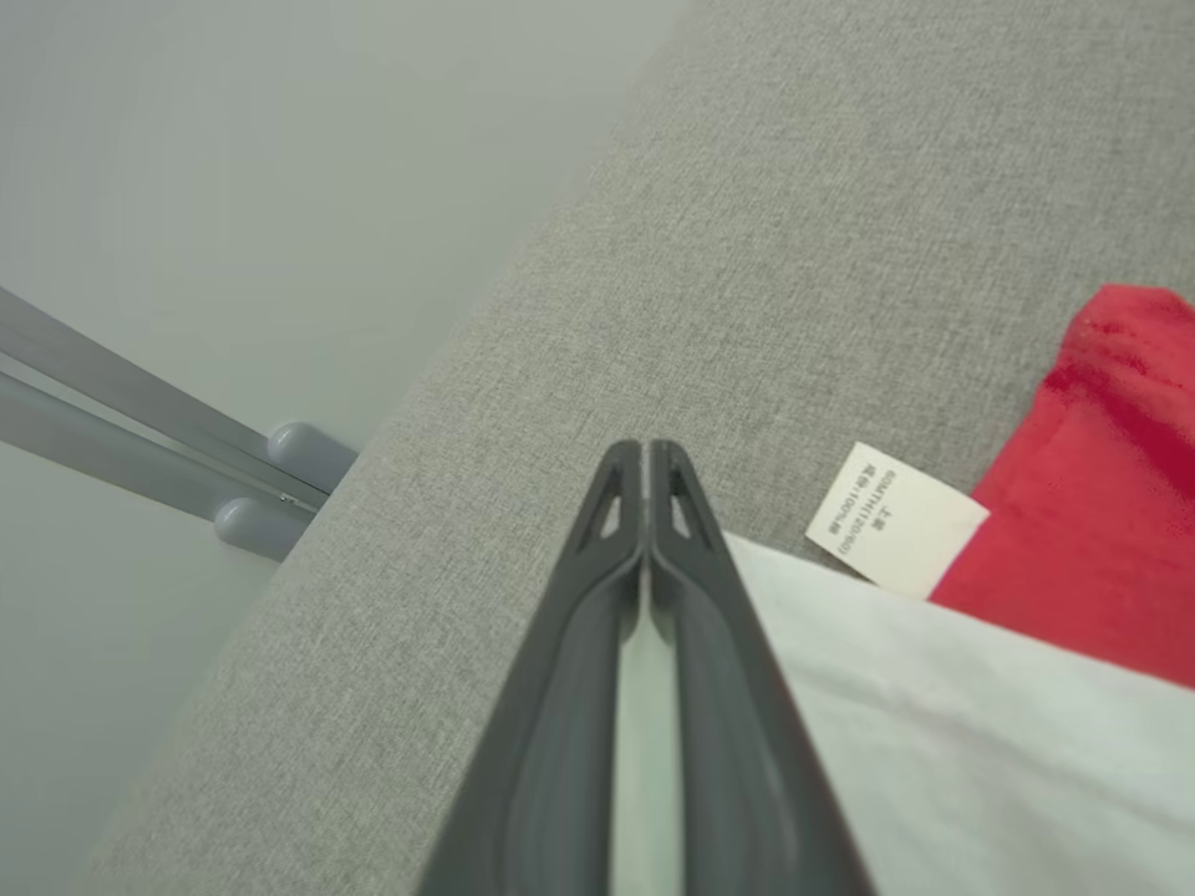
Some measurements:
Depth reading at the white label?
Answer: 5.4 inches.
Is the white label small enough across to fit a 0.53 inches opening? Return a boolean.
Answer: False
I want to know how far the rail is from the camera.
Answer: 15.3 inches.
